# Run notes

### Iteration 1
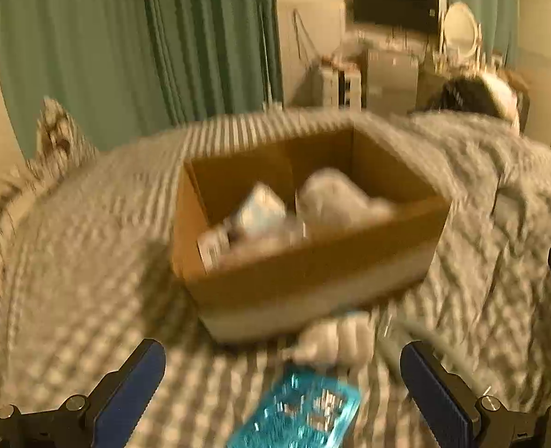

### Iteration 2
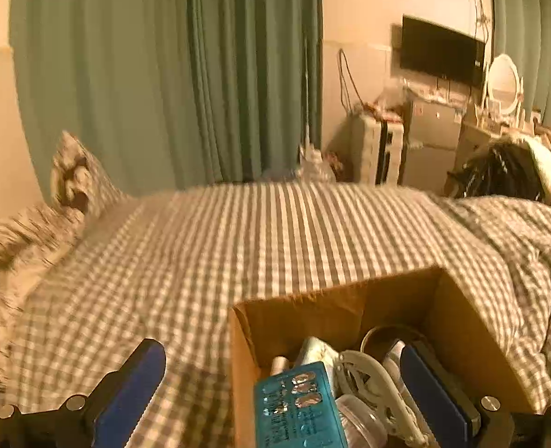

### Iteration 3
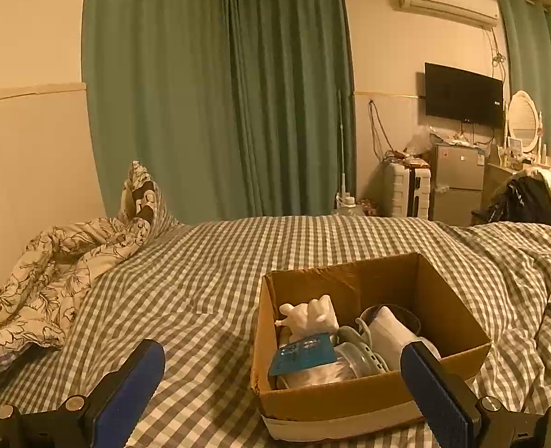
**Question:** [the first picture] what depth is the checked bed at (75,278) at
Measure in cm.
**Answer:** roughly 23.5 cm

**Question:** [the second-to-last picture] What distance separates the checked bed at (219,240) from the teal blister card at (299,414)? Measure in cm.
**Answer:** roughly 33.0 cm

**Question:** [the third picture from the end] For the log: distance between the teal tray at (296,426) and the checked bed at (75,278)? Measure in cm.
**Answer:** roughly 24.8 cm

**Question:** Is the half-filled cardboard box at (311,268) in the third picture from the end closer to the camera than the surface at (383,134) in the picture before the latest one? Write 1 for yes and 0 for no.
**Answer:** 1

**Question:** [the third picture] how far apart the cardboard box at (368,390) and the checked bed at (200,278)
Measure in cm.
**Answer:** roughly 40.8 cm

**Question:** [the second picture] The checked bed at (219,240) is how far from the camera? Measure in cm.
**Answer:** roughly 47.6 cm

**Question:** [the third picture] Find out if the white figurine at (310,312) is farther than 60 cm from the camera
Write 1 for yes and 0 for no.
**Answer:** 0

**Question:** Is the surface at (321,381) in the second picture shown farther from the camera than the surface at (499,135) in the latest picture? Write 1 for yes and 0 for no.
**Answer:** 0

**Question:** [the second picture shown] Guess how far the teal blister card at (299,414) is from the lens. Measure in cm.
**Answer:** roughly 19.3 cm

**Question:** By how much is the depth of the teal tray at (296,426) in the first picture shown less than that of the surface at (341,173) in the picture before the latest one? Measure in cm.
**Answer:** 177.6 cm

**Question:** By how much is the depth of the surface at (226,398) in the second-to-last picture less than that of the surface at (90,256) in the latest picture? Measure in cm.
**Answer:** 26.7 cm

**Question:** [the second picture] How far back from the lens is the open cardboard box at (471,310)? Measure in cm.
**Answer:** roughly 21.2 cm

